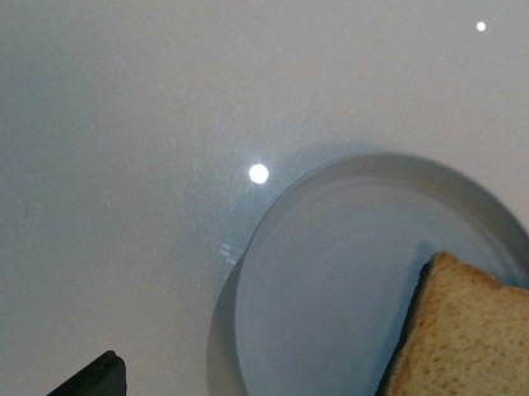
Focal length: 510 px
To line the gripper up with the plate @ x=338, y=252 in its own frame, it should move 0.02 m to the right and 0.07 m down.
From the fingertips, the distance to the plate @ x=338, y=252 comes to 0.20 m.
